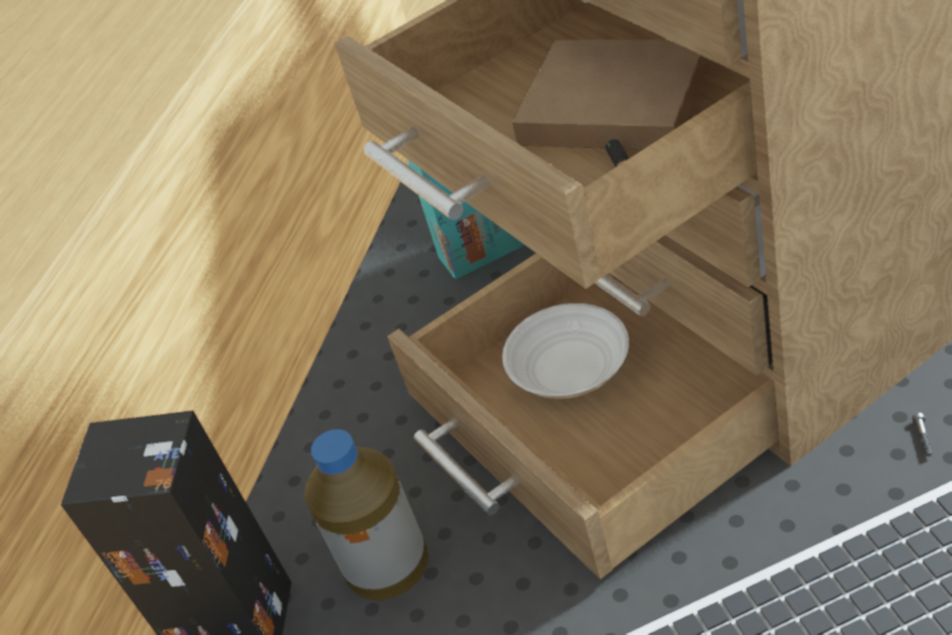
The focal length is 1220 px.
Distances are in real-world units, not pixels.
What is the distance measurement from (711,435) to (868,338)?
0.466 ft

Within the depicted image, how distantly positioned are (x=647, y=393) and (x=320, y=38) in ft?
2.618

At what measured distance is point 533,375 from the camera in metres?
1.035

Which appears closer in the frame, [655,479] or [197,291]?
[655,479]

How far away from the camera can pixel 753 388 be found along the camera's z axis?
0.979m

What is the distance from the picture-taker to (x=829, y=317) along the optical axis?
0.861 m

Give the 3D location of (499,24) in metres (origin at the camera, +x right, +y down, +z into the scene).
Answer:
(0.017, -0.219, 0.912)

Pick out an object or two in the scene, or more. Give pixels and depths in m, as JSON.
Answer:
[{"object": "bottle", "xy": [365, 517], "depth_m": 0.863}, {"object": "bowl", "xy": [565, 350], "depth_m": 1.050}]

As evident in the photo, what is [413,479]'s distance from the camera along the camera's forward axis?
3.307 feet

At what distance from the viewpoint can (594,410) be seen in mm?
1000

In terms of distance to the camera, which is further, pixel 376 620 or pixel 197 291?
pixel 197 291

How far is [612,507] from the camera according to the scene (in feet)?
2.802

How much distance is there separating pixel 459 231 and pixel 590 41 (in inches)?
12.26

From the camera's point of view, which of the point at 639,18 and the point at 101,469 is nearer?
the point at 639,18

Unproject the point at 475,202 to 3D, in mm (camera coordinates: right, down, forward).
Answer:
(0, -74, 793)

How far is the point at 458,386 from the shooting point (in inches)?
37.52

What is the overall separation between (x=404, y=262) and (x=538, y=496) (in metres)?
0.384

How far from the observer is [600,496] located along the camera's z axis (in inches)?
36.84
